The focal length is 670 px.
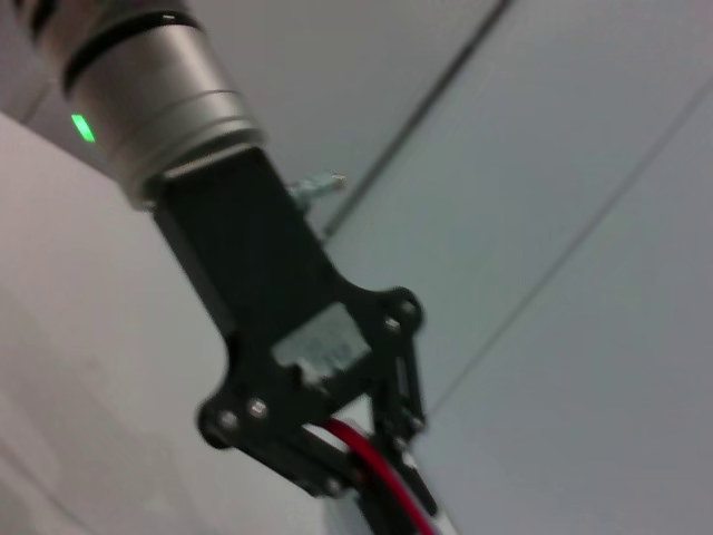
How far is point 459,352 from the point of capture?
1.168ft

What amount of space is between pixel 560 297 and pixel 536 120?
102mm

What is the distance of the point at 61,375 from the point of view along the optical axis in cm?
18.5

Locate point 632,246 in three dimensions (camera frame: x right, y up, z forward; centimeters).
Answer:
(12.2, 1.0, 30.9)

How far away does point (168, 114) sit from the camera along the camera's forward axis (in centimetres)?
12.1

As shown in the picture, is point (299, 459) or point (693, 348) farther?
point (693, 348)

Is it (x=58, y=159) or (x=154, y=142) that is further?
(x=58, y=159)

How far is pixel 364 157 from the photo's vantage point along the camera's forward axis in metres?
0.436

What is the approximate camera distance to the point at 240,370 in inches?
4.63

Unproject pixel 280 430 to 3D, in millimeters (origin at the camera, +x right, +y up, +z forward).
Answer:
(-15, -28, 118)

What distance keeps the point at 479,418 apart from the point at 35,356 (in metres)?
0.217

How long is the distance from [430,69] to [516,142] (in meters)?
0.082

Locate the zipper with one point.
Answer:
(392, 477)

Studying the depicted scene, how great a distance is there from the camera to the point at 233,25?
1.235 feet

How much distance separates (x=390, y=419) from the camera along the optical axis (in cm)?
12.8

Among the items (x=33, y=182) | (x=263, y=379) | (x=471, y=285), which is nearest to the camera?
(x=263, y=379)

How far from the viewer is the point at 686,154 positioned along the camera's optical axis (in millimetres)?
306

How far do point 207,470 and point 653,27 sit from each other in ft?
0.959
